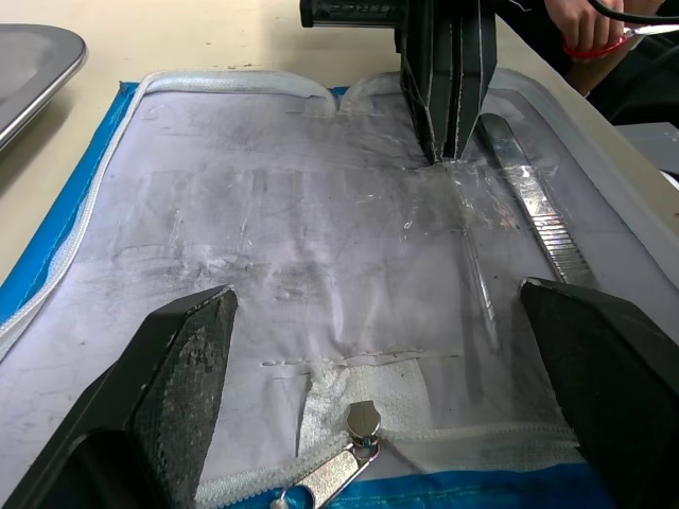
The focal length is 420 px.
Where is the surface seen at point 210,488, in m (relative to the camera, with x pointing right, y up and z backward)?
(-0.025, -0.046, -0.081)

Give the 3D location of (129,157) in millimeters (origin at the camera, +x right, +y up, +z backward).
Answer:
(-77, 35, -152)

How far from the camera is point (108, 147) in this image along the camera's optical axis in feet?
0.50

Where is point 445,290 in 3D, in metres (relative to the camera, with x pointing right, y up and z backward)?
(0.028, -0.009, -0.111)

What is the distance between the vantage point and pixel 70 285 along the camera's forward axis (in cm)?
11.4

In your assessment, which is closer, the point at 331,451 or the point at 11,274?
the point at 331,451

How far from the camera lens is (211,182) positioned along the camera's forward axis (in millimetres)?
144

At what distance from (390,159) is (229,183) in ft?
0.19

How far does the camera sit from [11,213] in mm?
138

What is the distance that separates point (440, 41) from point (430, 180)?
0.04m

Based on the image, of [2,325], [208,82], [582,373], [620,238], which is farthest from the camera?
[208,82]

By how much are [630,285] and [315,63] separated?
0.605 ft

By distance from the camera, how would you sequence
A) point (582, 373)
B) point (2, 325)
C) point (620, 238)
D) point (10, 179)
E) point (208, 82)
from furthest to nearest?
point (208, 82)
point (10, 179)
point (620, 238)
point (2, 325)
point (582, 373)

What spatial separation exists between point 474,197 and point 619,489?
88mm

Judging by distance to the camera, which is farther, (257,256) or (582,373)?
(257,256)

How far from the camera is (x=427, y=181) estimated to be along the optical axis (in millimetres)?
140

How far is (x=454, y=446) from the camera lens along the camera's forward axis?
0.09 meters

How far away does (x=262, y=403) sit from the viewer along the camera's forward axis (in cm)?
9.4

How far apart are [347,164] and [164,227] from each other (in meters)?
0.07

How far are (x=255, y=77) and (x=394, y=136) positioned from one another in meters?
0.07

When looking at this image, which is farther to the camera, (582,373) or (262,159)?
(262,159)

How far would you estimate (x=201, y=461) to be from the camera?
7.4 cm

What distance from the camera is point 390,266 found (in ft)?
0.39
